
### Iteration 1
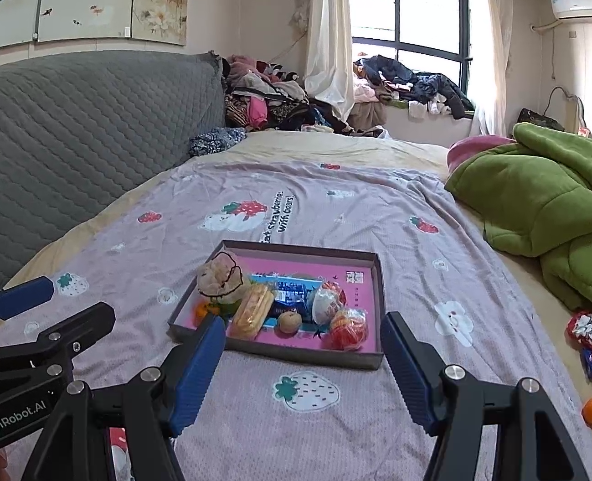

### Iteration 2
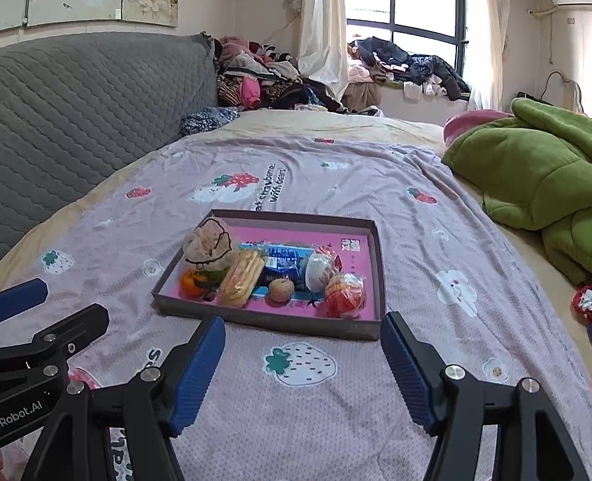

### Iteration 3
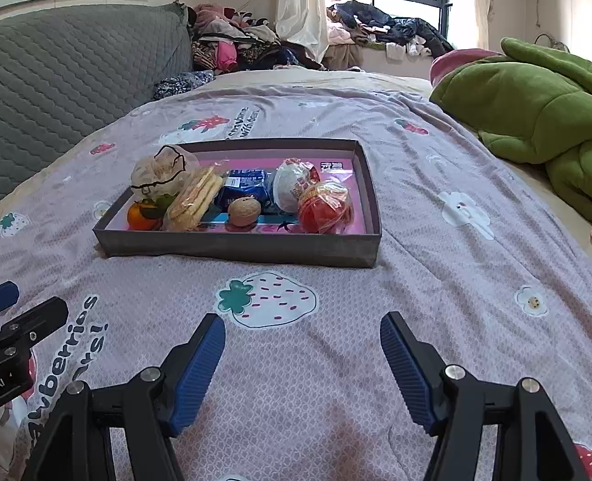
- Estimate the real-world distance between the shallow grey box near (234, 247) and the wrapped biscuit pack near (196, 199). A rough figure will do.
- 64 mm
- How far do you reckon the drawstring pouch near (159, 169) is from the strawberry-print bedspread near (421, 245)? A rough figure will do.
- 302 mm
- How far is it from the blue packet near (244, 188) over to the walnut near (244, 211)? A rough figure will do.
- 40 mm
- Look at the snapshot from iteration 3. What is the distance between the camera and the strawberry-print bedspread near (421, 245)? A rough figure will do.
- 253 mm
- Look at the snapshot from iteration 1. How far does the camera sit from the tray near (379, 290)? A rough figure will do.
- 427 mm
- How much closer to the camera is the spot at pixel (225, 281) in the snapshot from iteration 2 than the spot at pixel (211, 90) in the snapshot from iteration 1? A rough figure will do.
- 1161 mm
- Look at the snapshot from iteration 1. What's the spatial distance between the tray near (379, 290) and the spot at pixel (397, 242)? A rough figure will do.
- 185 mm
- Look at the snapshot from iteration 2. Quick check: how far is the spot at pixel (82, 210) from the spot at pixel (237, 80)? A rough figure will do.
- 1493 mm
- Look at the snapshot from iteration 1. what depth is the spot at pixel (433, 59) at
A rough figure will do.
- 2567 mm
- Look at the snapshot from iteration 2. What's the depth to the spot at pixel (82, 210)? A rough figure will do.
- 585 mm
